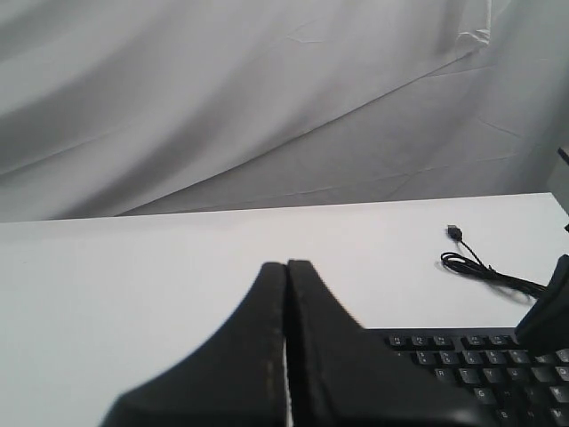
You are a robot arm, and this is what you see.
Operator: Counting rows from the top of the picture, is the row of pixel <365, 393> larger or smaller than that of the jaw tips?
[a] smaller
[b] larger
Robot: [b] larger
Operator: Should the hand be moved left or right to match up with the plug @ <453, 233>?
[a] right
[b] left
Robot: [a] right
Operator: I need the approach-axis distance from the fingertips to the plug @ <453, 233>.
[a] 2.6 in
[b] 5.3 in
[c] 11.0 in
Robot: [c] 11.0 in
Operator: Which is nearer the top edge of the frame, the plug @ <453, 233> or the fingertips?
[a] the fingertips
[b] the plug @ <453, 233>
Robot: [b] the plug @ <453, 233>
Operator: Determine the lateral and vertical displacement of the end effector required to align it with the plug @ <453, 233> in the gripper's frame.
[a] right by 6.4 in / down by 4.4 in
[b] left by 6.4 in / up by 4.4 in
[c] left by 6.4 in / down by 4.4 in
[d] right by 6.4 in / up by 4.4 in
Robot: [a] right by 6.4 in / down by 4.4 in
